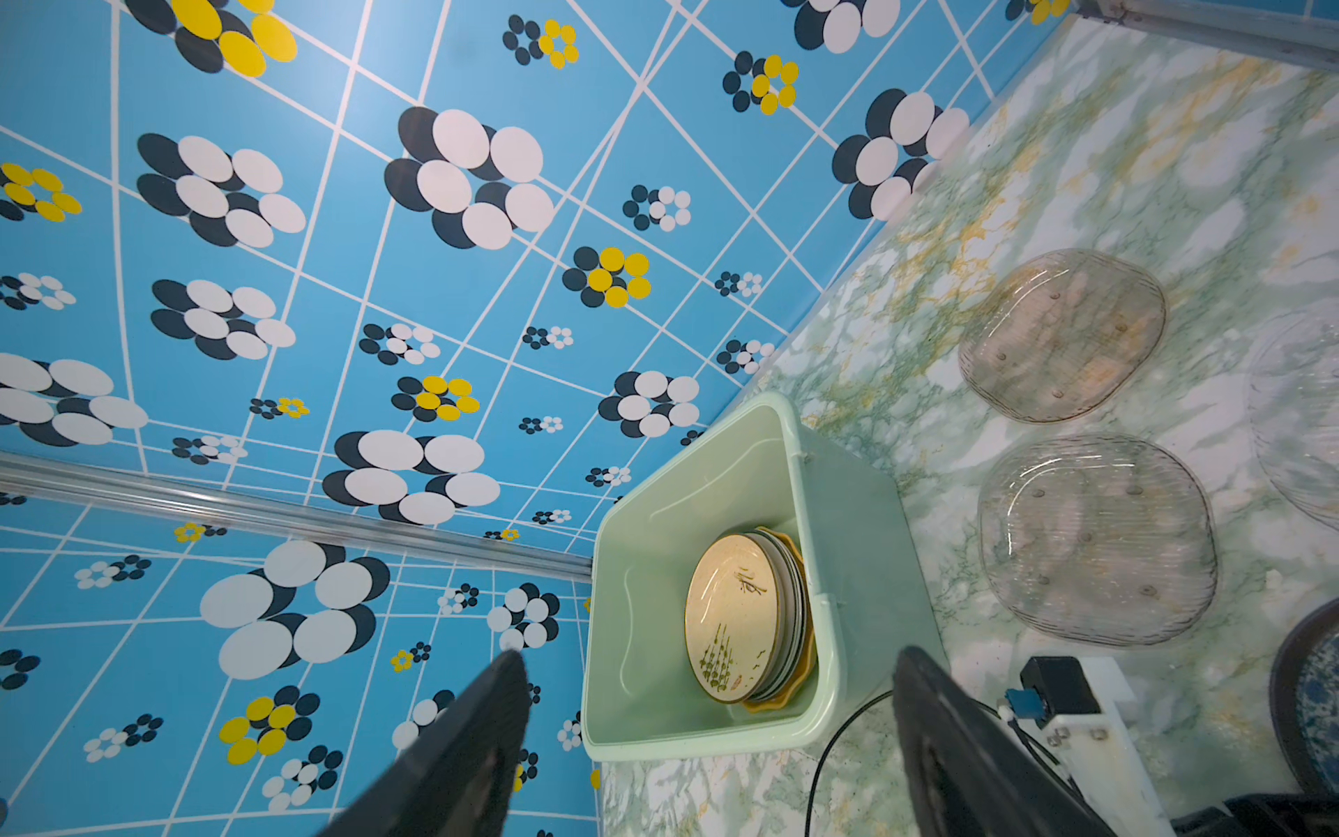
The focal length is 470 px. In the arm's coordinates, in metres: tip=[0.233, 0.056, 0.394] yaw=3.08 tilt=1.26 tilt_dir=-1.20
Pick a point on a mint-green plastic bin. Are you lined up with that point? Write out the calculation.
Mint-green plastic bin: pixel (805, 464)
Going straight down, the gripper lands at: (1181, 724)
Gap right in the picture ≈ -0.128 m
Gap up in the picture ≈ 0.166 m
Picture right, in the arm's axes = (cos(yaw), sin(yaw)) = (cos(3.08), sin(3.08)) = (-0.998, 0.062)
Picture up, in the arm's axes = (-sin(yaw), cos(yaw)) = (-0.062, -0.998)
Move = gap right × picture right + gap up × picture up = -0.128 × (-0.998, 0.062) + 0.166 × (-0.062, -0.998) = (0.117, -0.174) m
New position = tip + move = (0.233, 0.056) + (0.117, -0.174) = (0.350, -0.118) m
Length of the move = √(0.117² + (-0.174)²) = 0.210 m
Lined up (within 0.02 m)? 0.210 ≥ 0.02, so no
